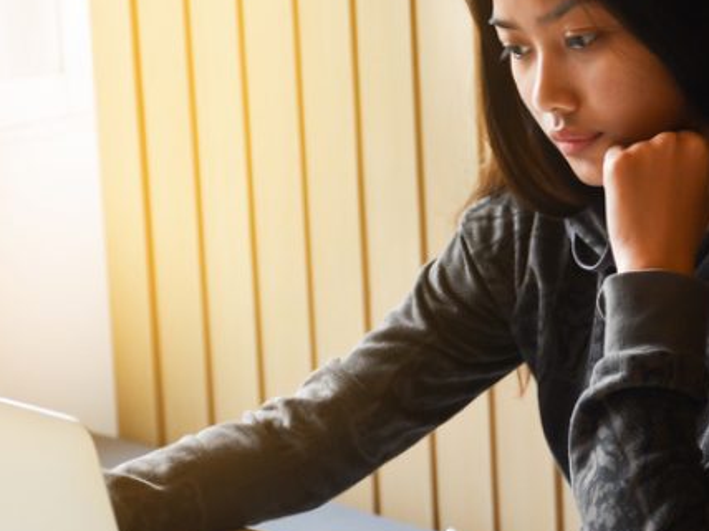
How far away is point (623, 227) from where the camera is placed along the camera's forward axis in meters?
1.47

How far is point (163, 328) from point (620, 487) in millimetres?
2087

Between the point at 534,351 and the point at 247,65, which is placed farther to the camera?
the point at 247,65

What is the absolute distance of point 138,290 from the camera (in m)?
3.39

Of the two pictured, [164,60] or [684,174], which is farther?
[164,60]

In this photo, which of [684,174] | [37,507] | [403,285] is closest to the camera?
[37,507]

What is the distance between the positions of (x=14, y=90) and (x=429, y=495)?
3.39 feet

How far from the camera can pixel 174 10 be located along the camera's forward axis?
317 cm

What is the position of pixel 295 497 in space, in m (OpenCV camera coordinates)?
(-0.06, 0.22, 1.67)

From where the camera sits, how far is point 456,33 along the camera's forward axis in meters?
2.75

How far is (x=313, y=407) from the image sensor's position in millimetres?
1702

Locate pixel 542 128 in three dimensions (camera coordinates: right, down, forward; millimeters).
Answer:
(171, -125, 1614)

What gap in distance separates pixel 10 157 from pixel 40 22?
0.31 metres

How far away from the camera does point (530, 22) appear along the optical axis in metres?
1.51

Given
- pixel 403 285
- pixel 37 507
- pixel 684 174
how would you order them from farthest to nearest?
pixel 403 285 → pixel 684 174 → pixel 37 507

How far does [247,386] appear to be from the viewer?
323cm

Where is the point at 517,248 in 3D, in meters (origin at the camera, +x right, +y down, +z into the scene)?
(0.16, -0.02, 1.72)

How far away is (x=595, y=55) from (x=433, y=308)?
1.14 feet

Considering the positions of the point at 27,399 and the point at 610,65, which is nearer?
the point at 610,65

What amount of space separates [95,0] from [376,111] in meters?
0.71

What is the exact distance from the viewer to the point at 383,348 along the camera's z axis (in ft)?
5.69

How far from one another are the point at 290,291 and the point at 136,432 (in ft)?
1.79

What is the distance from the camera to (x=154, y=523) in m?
1.61
